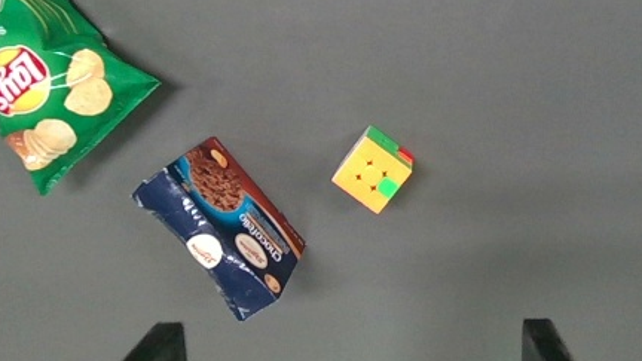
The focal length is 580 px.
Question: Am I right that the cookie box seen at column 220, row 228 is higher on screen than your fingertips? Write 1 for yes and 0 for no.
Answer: 1

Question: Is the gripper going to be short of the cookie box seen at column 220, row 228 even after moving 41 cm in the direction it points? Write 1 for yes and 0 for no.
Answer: 0

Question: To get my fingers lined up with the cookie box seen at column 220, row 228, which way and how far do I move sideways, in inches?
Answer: 5.3 in left

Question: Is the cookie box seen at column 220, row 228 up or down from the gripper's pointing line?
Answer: down

